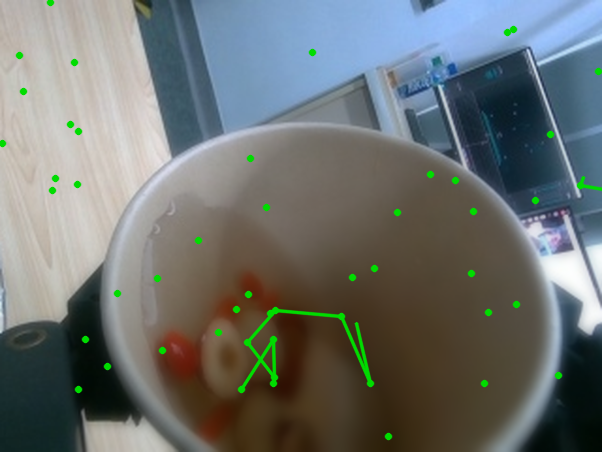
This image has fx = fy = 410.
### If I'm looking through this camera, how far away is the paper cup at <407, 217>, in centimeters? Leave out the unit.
10.2

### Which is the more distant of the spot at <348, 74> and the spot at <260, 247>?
spot at <348, 74>

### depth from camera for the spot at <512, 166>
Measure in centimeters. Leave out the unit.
164.0

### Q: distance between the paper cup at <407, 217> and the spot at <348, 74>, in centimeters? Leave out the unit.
144.7

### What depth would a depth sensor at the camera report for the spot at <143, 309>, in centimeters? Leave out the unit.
7.9

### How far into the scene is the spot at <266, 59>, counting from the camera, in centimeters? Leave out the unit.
155.9

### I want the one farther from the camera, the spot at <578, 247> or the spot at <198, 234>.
spot at <578, 247>

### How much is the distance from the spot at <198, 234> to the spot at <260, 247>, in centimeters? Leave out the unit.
2.9

